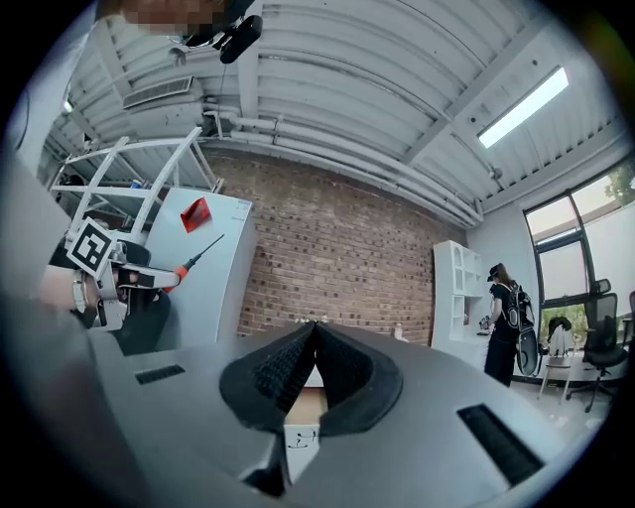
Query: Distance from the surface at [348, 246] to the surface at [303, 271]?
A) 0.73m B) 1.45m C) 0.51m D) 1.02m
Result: C
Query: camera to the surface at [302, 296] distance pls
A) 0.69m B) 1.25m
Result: B
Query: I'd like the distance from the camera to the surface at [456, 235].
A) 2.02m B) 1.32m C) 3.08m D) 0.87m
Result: A
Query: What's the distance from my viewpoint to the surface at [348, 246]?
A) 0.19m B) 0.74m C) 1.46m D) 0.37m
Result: C
